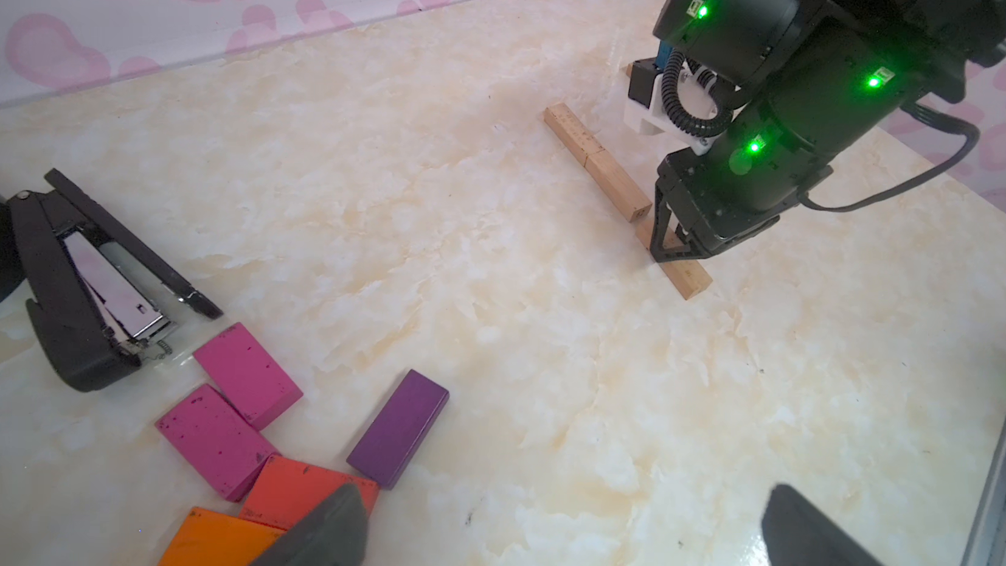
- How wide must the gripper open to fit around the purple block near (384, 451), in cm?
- Approx. 3.0 cm.
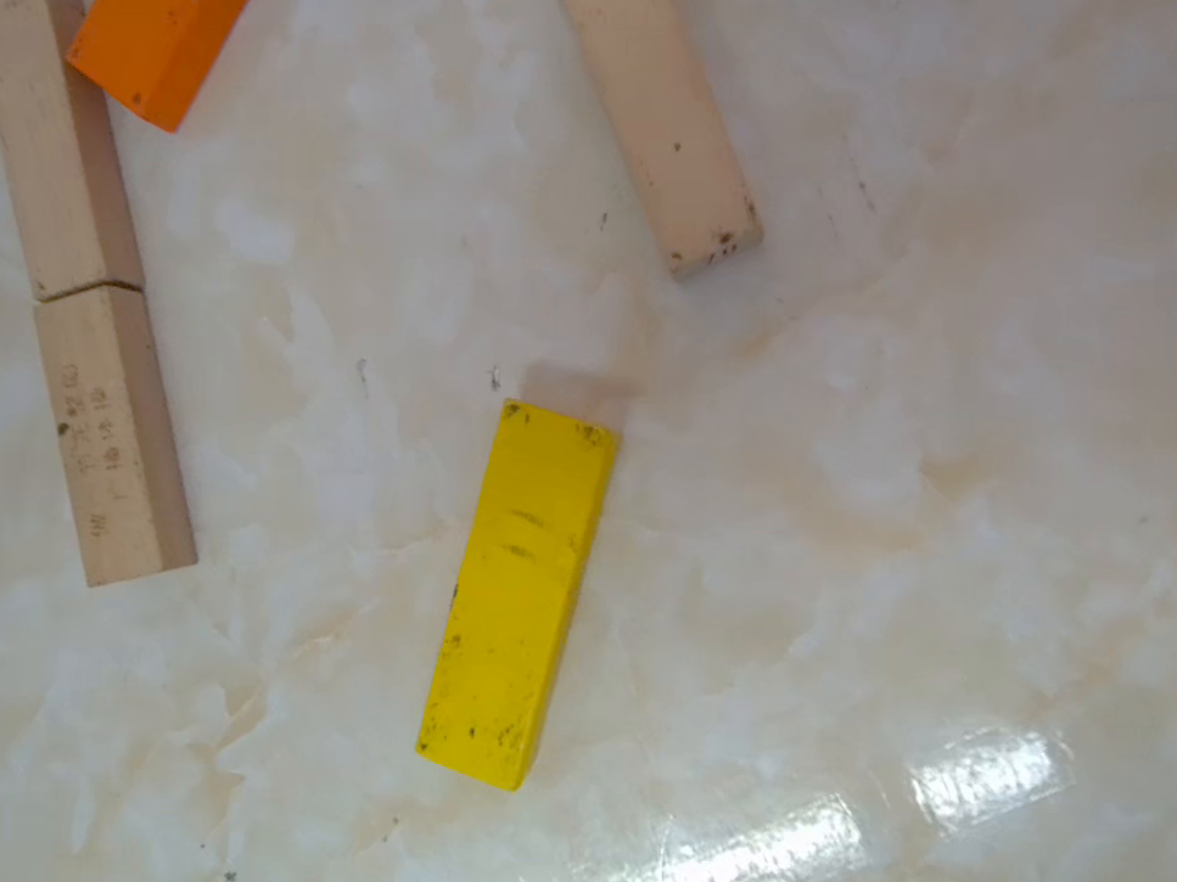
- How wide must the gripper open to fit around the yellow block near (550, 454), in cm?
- Approx. 3.0 cm.
